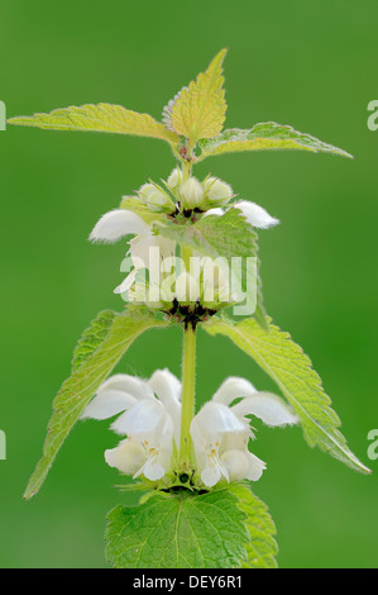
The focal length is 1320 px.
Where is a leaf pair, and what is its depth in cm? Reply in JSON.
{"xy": [185, 123], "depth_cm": 31.4}
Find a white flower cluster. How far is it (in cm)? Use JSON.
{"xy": [164, 418], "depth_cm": 33.7}
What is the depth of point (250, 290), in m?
0.280
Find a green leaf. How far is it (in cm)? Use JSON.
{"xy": [87, 379], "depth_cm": 30.8}
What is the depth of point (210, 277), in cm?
32.6
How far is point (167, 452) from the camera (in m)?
0.335
